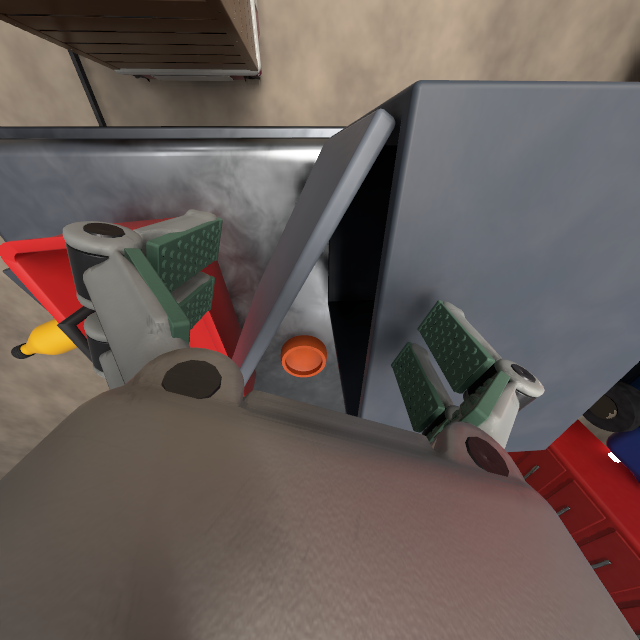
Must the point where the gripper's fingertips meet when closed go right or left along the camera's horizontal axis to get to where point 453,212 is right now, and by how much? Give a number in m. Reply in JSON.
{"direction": "right", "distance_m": 0.064}

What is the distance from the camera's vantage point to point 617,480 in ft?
6.80

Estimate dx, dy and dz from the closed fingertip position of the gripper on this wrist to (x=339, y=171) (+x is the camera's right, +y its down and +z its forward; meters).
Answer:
(0.010, -0.073, 0.001)

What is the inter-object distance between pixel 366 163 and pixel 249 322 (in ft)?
0.73

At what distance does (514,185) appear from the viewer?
0.11 meters

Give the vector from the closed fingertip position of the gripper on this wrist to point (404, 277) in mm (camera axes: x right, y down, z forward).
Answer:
(47, -15, 5)

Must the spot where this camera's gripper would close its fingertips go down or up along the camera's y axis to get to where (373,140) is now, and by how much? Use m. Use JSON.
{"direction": "up", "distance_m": 0.074}

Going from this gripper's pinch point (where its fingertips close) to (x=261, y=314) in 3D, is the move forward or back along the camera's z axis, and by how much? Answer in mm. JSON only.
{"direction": "forward", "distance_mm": 74}

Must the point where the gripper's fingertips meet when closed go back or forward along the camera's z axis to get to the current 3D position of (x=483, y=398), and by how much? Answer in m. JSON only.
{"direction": "back", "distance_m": 0.064}

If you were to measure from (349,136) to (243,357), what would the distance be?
0.573 ft

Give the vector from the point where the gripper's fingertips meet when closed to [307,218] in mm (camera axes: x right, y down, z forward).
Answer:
(-10, -67, 48)

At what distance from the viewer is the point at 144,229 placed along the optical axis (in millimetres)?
73

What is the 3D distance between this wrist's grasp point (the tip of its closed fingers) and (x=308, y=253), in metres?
0.03

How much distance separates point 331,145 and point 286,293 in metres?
0.18

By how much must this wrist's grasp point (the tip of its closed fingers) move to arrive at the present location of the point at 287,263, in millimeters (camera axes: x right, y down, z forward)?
(-25, -34, 50)

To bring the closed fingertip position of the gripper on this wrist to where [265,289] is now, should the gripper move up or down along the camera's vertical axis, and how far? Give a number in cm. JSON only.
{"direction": "up", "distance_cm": 2.6}

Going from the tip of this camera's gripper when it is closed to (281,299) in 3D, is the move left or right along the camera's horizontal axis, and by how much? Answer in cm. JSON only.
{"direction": "left", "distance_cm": 2.6}

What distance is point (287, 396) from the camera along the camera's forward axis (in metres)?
0.72

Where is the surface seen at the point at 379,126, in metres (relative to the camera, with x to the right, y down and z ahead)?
(0.027, -0.087, 0.106)

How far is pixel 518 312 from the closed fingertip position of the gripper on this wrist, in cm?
13.0
